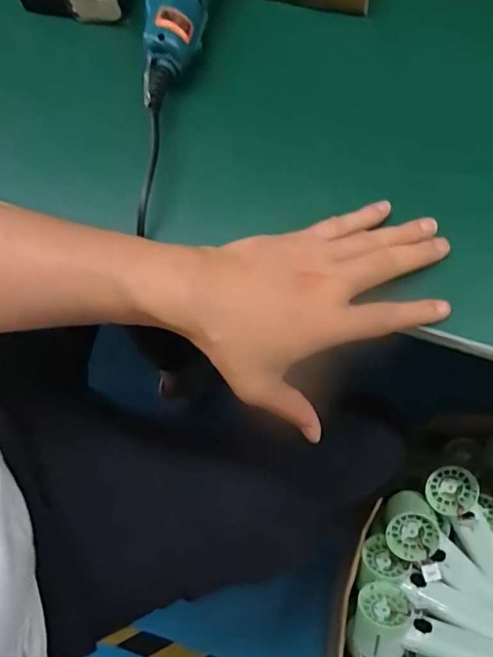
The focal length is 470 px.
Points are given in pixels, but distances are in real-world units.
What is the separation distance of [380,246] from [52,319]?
0.234 metres

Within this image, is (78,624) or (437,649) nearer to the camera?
(437,649)

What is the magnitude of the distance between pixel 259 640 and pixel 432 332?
2.987ft

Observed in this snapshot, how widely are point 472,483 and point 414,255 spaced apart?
364 mm

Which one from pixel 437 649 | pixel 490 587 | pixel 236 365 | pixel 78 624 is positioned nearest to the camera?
pixel 236 365

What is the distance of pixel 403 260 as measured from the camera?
324 mm

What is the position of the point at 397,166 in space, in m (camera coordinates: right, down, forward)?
(0.173, -0.177, 0.536)

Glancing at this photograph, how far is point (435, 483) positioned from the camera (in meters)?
0.557

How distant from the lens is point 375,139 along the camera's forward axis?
1.755 ft

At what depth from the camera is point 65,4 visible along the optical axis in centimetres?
44.3

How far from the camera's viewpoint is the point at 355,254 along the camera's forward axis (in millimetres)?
317

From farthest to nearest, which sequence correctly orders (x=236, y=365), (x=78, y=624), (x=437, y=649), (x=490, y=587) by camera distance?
(x=78, y=624) → (x=490, y=587) → (x=437, y=649) → (x=236, y=365)

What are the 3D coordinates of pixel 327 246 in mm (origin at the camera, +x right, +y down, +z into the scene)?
(57, -53, 322)

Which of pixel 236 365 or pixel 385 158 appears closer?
pixel 236 365

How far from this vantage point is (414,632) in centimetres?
47.8

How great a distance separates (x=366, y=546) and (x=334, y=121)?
0.515 meters

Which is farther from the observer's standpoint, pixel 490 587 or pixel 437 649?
pixel 490 587

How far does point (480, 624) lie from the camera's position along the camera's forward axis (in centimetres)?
49.2

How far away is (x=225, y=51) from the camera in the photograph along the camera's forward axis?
0.489 metres

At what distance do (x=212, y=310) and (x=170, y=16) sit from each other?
0.242m

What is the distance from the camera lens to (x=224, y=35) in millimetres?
477

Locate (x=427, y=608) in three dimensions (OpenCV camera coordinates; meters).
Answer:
(0.220, 0.340, 0.513)

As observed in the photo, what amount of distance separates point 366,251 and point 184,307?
12.6 centimetres
